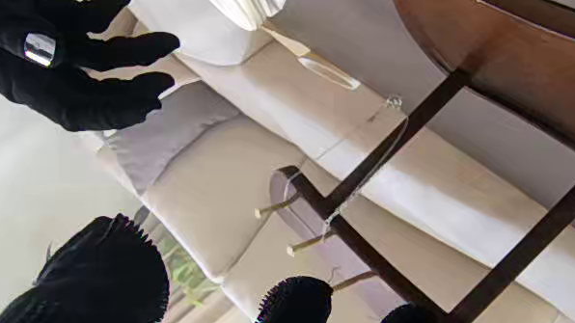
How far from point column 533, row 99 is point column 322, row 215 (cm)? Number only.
16.6
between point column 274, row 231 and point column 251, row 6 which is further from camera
point column 274, row 231
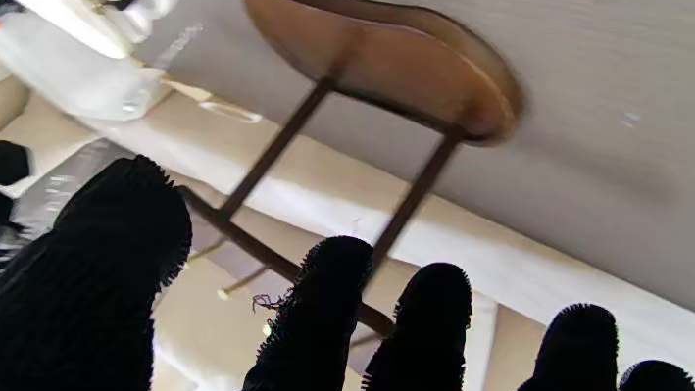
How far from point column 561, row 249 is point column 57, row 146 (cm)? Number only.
66.5
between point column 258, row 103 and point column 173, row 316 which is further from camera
point column 258, row 103
